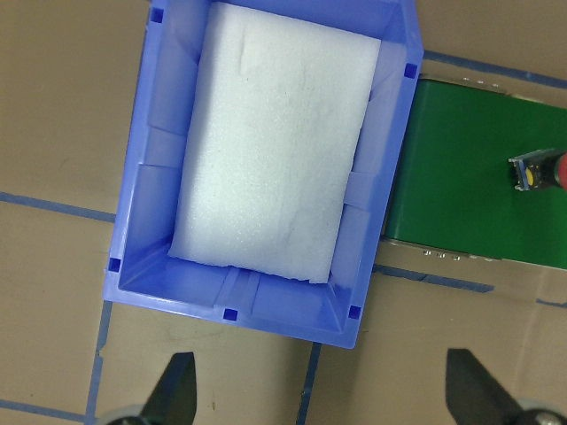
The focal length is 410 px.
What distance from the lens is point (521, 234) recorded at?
0.39 m

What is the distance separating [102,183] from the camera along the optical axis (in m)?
0.45

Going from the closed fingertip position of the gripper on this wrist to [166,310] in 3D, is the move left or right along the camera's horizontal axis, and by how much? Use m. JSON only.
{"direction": "left", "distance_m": 0.105}

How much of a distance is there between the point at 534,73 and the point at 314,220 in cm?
28.9

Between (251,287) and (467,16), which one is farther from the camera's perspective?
(467,16)

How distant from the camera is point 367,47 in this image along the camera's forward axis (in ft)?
1.34

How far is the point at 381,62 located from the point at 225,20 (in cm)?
15.7

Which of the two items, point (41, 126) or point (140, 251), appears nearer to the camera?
point (140, 251)

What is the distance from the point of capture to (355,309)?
12.77 inches

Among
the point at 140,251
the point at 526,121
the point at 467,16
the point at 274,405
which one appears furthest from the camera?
the point at 274,405

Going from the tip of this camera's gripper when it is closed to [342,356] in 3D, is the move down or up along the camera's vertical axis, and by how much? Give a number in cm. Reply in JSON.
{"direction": "down", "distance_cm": 10.6}

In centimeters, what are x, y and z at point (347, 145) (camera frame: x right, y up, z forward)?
(6.3, 6.9, 41.6)

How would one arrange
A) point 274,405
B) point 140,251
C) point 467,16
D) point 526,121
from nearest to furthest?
point 140,251 → point 526,121 → point 467,16 → point 274,405

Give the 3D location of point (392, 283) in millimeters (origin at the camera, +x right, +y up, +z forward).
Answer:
(120, -79, 464)

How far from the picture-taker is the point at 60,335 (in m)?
0.46

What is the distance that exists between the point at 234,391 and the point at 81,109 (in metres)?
0.35

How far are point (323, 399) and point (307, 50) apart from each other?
0.38 meters

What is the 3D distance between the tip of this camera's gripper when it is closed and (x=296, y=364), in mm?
331

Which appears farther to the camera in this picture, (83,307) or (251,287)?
(83,307)

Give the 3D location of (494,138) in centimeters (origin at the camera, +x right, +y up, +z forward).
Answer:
(19.2, 7.0, 37.8)

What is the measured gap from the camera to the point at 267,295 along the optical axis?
37.4cm

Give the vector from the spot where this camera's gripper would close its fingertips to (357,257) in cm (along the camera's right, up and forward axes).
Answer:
(4.5, 2.3, 17.0)

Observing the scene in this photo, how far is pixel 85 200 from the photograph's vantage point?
0.45m

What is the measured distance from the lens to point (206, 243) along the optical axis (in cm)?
42.2

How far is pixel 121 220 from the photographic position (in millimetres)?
315

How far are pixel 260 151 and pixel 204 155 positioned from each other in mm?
56
